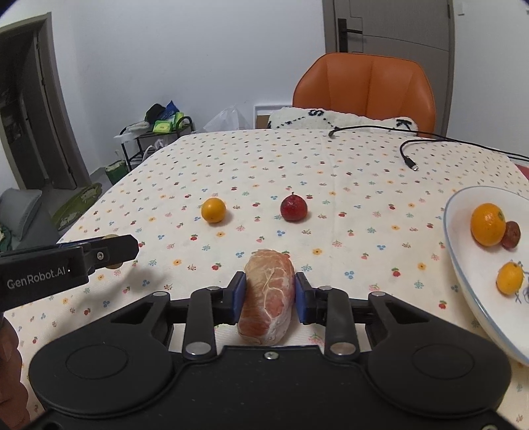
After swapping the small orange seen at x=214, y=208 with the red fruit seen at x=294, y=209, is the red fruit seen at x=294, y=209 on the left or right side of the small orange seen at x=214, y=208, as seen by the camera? left
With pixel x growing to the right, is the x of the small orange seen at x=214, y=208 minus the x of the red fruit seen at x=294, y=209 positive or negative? negative
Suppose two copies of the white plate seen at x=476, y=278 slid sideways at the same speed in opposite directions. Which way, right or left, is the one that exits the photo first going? right
